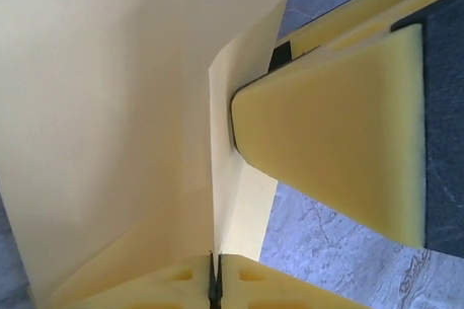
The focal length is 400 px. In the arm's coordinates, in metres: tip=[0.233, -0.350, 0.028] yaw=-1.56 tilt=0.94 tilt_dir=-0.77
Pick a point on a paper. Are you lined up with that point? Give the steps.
Paper: at (103, 67)
Going straight down, the gripper lands at: (180, 270)
Offset right in the picture ≈ -0.025 m
Offset up in the picture ≈ 0.048 m
Picture right, in the arm's axes = (cos(yaw), sin(yaw)) = (cos(-1.56), sin(-1.56)) = (0.011, -1.000)
Picture up, in the arm's axes = (-sin(yaw), cos(yaw)) = (1.000, 0.011)
Move = offset right * picture right + offset up * picture up = -0.025 * (0.011, -1.000) + 0.048 * (1.000, 0.011) = (0.048, 0.026) m
Target = tip + move = (0.233, -0.350) + (0.048, 0.026) = (0.281, -0.324) m
Distance to move = sqrt(0.048^2 + 0.026^2) = 0.055 m
Lined up (within 0.02 m)? 0.055 >= 0.02, so no
